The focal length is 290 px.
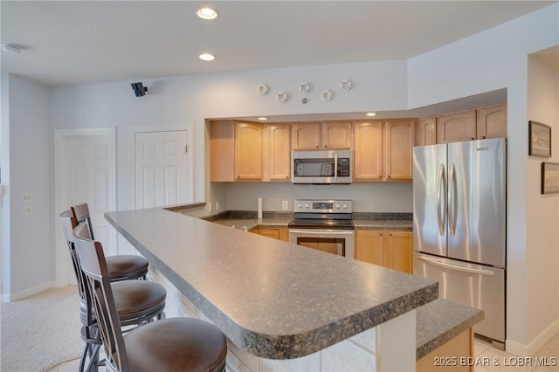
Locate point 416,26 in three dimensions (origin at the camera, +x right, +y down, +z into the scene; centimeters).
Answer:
(118, -138, 254)

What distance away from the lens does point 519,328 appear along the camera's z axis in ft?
7.91

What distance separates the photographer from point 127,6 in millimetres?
2201

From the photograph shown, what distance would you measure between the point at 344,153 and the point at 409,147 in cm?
80

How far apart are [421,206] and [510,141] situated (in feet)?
3.15

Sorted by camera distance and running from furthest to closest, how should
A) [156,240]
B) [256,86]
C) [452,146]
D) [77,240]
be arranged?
[256,86] → [452,146] → [156,240] → [77,240]

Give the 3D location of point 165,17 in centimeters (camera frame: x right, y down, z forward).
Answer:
(-91, -135, 235)

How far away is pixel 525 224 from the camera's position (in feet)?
7.77

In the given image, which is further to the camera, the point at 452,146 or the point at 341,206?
the point at 341,206

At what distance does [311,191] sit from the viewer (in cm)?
429

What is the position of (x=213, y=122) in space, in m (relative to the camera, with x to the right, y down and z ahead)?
(-0.87, -0.84, 3.88)

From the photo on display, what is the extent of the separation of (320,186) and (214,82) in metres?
2.01

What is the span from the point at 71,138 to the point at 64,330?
99.1 inches

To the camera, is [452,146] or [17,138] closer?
[452,146]

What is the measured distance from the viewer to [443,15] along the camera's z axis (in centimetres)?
236

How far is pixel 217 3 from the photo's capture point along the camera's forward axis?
2180mm

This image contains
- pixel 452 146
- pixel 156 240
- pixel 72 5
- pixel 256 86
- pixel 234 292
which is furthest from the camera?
pixel 256 86

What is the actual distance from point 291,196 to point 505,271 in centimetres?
261

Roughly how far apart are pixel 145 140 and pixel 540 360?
15.0 ft

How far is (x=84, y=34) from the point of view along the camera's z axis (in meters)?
2.61

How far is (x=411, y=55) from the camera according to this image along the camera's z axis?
3141mm

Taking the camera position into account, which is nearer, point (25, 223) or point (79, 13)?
point (79, 13)

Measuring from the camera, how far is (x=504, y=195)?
245 centimetres
